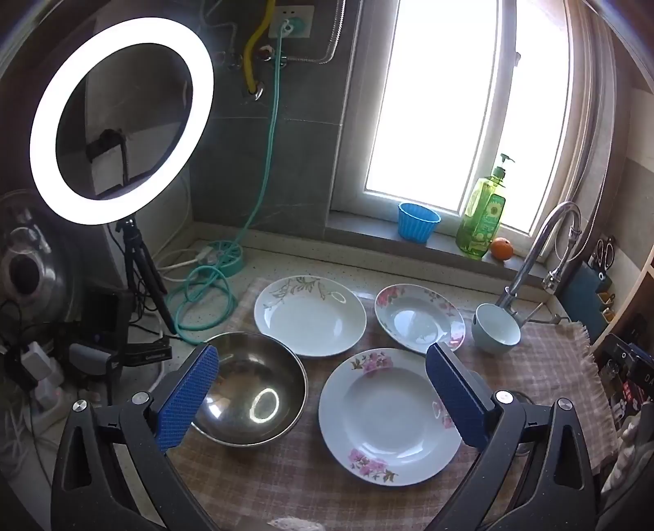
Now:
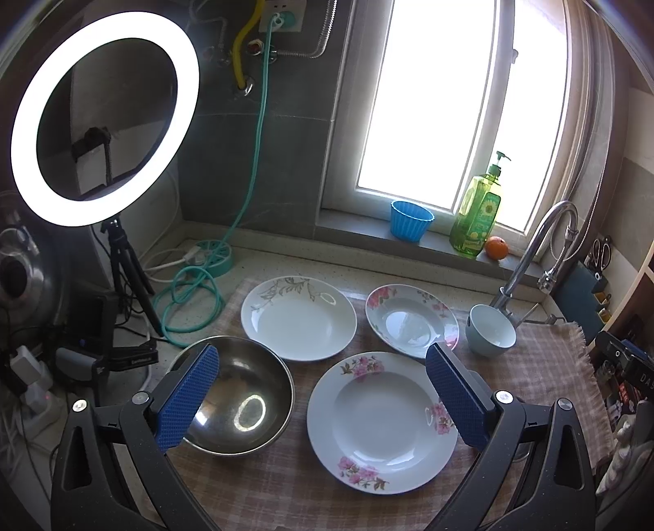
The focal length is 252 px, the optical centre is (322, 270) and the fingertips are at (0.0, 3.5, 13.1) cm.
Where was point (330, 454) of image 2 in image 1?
[340, 447]
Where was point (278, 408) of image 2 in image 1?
[291, 402]
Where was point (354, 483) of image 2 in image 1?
[364, 475]
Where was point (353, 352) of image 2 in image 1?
[363, 349]
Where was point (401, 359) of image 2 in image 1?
[409, 355]
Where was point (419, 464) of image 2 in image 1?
[427, 457]
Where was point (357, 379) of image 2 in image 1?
[367, 374]
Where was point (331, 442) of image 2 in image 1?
[342, 435]
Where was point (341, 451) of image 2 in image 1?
[351, 444]
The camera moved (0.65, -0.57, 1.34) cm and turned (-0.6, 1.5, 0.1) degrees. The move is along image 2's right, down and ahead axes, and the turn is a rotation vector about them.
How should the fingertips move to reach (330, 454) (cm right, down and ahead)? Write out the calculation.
Match in image 1: (340, 447)
Lens distortion: too large to triangulate
Depth by eye ≈ 22.2 cm
Right of the camera ≈ 0.9 cm
Down from the camera ≈ 20.2 cm
Offset = (right, down, depth) - fingertips = (0.9, 20.2, 22.2) - (0.0, 3.5, 13.1) = (0.9, 16.7, 9.1) cm
Between the fingers? no
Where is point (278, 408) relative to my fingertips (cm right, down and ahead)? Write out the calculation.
Match in image 1: (291, 402)
Lens distortion: too large to triangulate
Depth by eye ≈ 24.3 cm
Right of the camera ≈ -4.8 cm
Down from the camera ≈ 15.2 cm
Offset = (right, down, depth) - fingertips = (-4.8, 15.2, 24.3) - (0.0, 3.5, 13.1) = (-4.8, 11.7, 11.2) cm
Between the fingers? no
